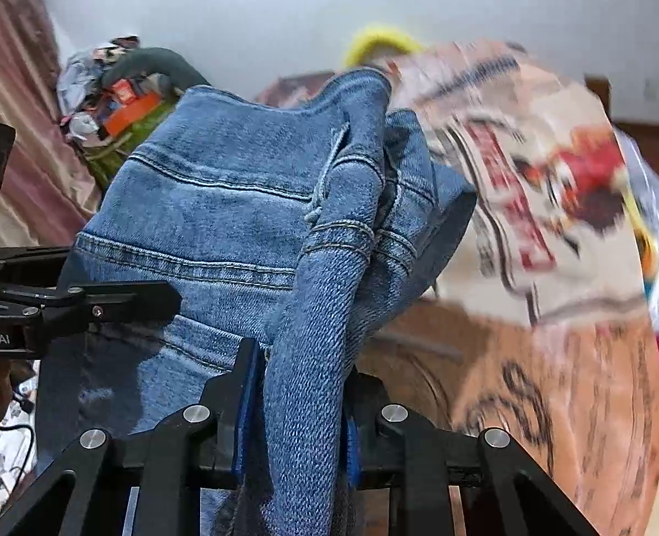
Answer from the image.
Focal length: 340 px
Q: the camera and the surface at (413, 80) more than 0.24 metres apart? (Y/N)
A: Y
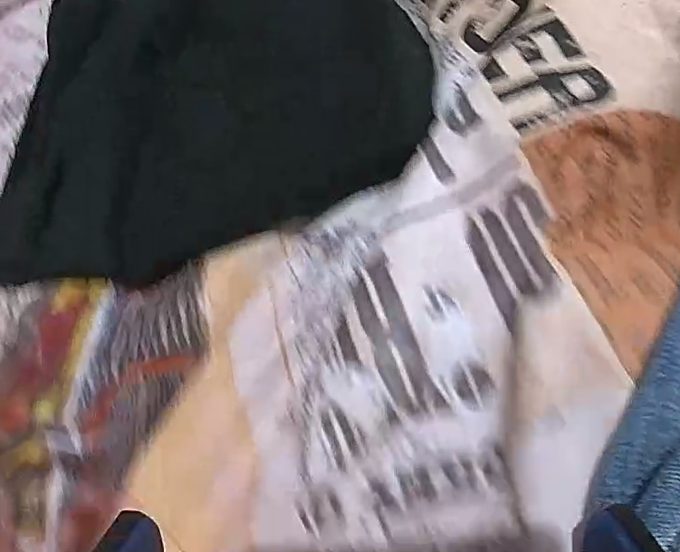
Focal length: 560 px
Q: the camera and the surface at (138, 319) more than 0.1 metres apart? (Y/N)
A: Y
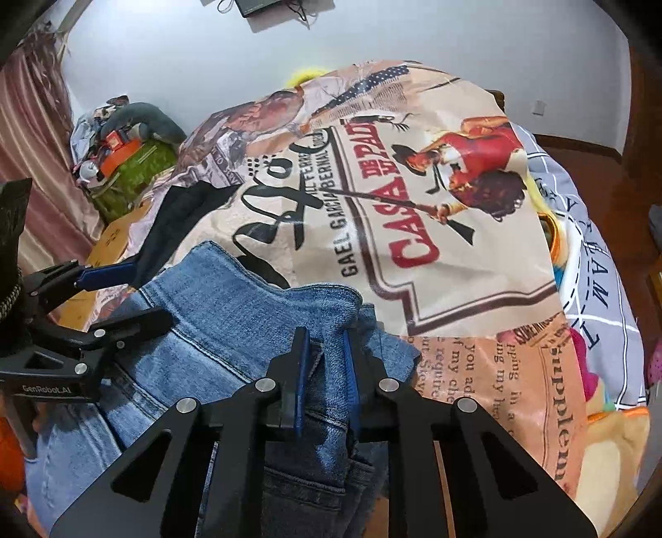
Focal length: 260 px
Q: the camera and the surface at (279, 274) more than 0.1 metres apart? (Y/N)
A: Y
